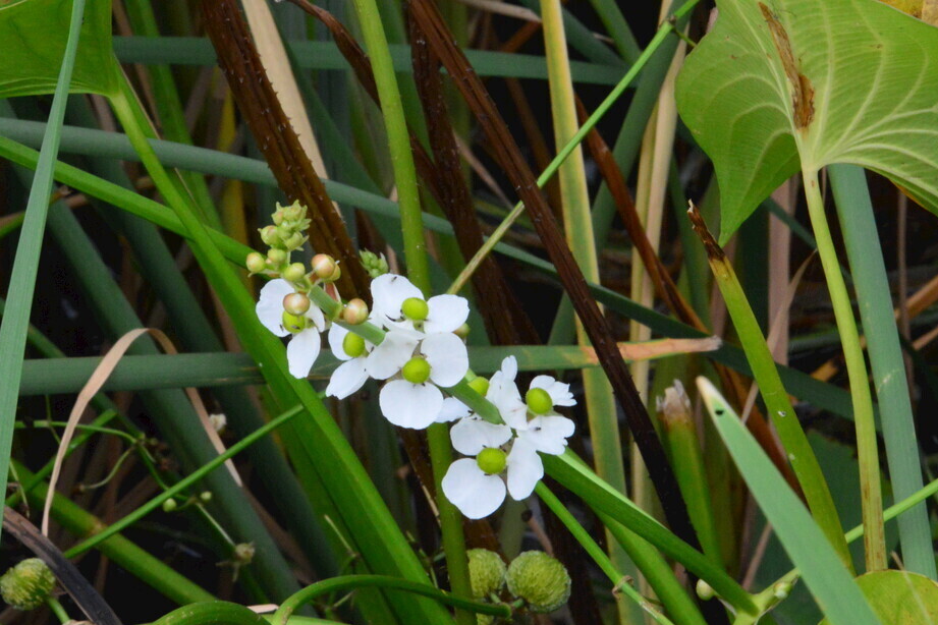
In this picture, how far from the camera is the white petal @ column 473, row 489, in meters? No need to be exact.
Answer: 0.28 meters.
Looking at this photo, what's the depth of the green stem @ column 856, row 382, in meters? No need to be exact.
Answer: 0.34 meters.
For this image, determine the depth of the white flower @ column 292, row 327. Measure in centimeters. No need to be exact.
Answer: 25 centimeters.
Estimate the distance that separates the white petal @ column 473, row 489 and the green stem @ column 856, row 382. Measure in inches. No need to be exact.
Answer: 5 inches.
